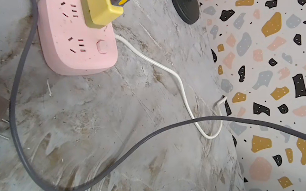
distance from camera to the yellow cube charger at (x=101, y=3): 266 millimeters
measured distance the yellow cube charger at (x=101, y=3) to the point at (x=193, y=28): 376 millimeters
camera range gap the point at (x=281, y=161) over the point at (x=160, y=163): 231 millimeters
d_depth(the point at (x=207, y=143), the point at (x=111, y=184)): 218 millimeters
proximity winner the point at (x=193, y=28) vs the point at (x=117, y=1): the point at (x=117, y=1)
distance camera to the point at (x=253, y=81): 654 millimeters
